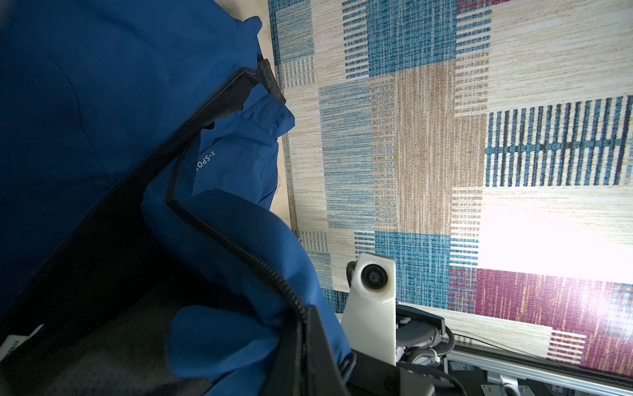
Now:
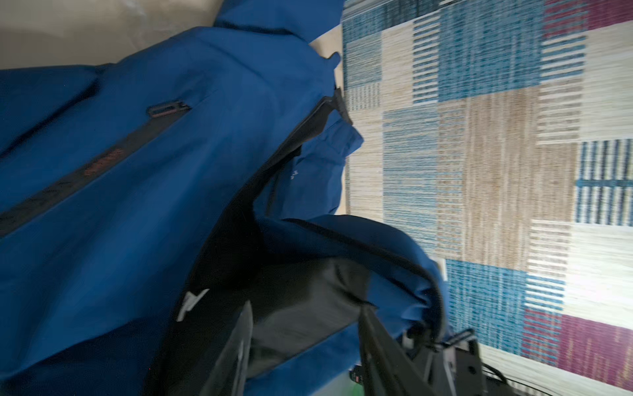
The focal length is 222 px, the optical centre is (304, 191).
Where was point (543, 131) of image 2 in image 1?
[459, 103]
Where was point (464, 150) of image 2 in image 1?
[395, 125]
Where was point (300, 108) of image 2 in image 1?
[205, 77]
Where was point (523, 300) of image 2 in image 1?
[448, 261]
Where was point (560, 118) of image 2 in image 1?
[472, 91]
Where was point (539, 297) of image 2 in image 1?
[460, 256]
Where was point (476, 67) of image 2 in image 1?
[402, 40]
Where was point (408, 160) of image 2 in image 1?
[346, 138]
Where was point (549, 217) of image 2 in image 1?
[466, 184]
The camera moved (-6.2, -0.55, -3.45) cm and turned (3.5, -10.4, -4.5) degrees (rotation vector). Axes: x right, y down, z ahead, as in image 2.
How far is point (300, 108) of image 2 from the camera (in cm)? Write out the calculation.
Match in image 1: (205, 77)
Lens distortion: small, but non-square pixels can throw off triangulation
Depth by eye ≈ 37.2 cm
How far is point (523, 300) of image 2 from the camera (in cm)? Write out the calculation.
Match in image 1: (448, 261)
Lens distortion: small, but non-square pixels can throw off triangulation
Depth by eye ≈ 54.0 cm
